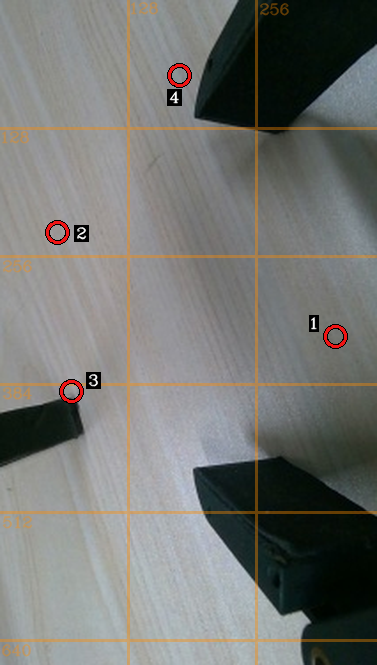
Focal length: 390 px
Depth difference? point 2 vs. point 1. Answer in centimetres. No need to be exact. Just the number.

6

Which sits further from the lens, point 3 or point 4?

point 3

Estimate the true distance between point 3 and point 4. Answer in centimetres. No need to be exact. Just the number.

13

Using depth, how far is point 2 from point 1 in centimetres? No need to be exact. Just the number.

13

